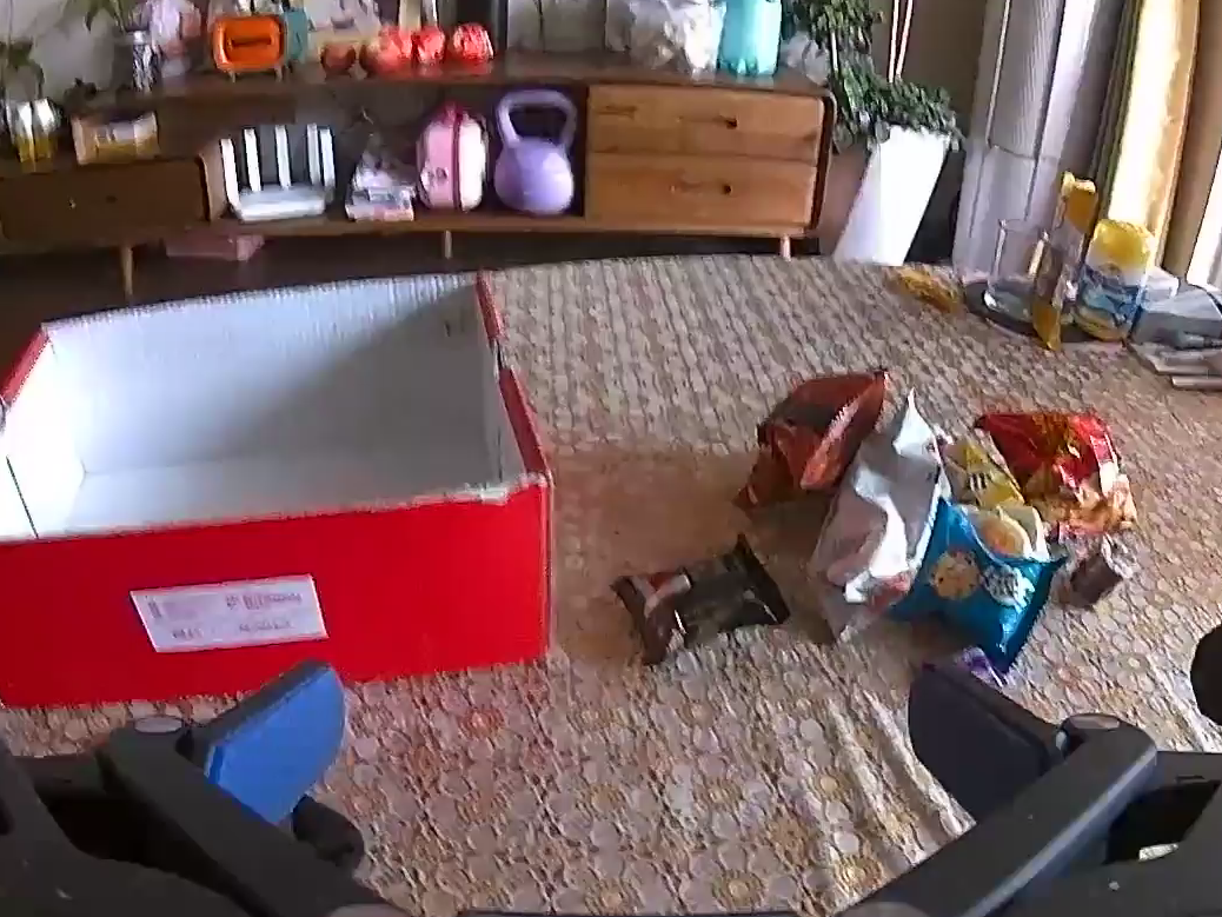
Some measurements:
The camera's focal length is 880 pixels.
**The red-orange snack bag at column 823, row 419 should sit in the middle of the final image. Trimming is not allowed, only adding canvas: which side, left or right?**
right

**If you cut the photo in half but wanted to keep the blue cookie packet at column 987, row 595, which half would you throw away, right or left?**
left

**If this photo were mirrored horizontally, which would appear on the right, the blue cookie packet at column 987, row 595 or the black snack packet at column 705, row 599?**
the black snack packet

**To keep the red box at column 201, row 493 in view, which half of the photo should you cover, the right or left?**
right

